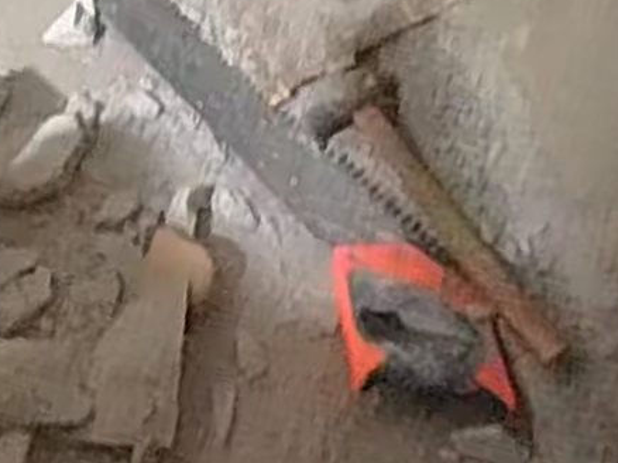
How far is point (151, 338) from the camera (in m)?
0.835
